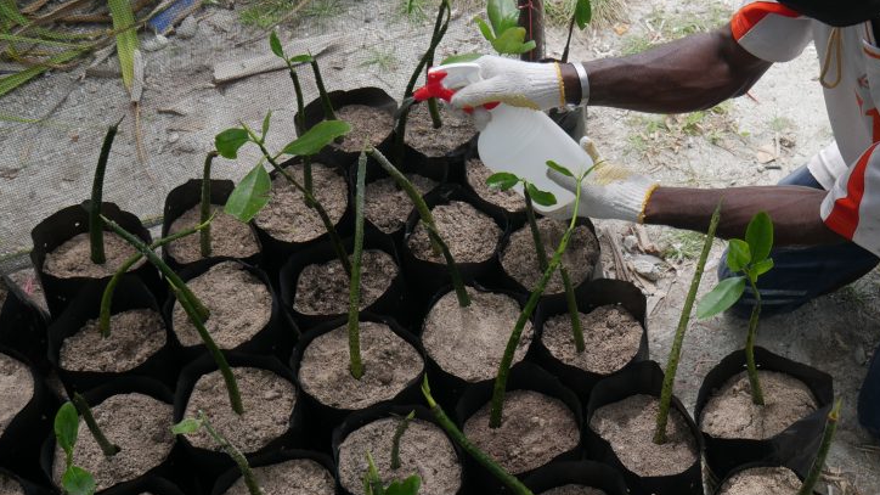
estimated depth of the white knit glove at pixel (503,84):
1.66m
